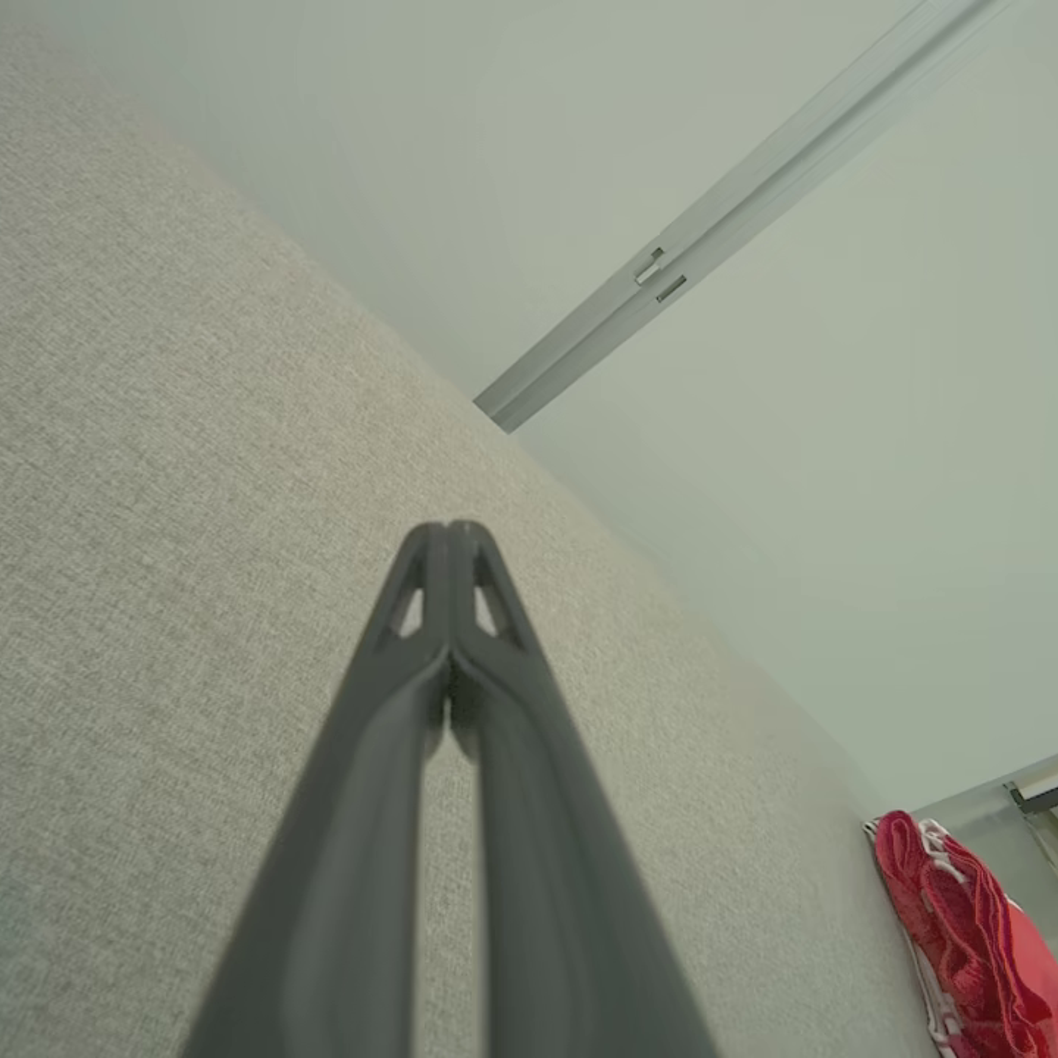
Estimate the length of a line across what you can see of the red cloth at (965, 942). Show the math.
Actual size ≈ 6.4 cm
Edges: (929, 962), (1021, 913)
Size in pixels = √((1021 − 929)² + (962 − 913)²) = 104 px
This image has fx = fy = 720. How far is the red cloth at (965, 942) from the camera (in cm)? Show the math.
Distance from the camera = focal length × actual size ÷ size in pixels = 720 × 6.4 ÷ 104 = 44.3 cm
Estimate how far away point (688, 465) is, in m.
0.86
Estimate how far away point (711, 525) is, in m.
0.90
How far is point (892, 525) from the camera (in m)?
0.87
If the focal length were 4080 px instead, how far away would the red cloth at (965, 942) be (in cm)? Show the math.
Distance from the camera = focal length × actual size ÷ size in pixels = 4080 × 6.4 ÷ 104 = 251.1 cm
